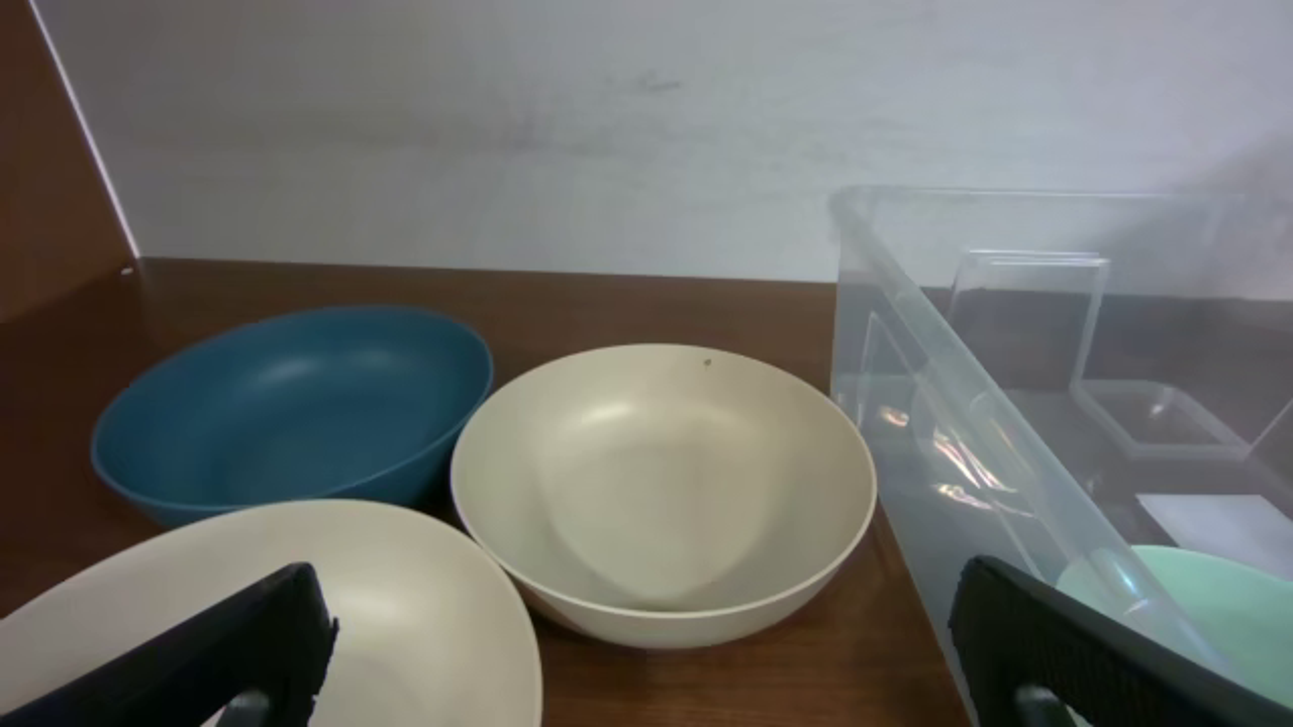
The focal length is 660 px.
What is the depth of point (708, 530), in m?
0.336
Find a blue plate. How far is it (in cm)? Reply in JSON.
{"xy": [312, 406], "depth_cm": 42.6}
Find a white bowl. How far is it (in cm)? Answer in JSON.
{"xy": [661, 473], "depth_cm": 37.3}
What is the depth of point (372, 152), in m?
0.587
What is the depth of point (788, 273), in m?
0.617
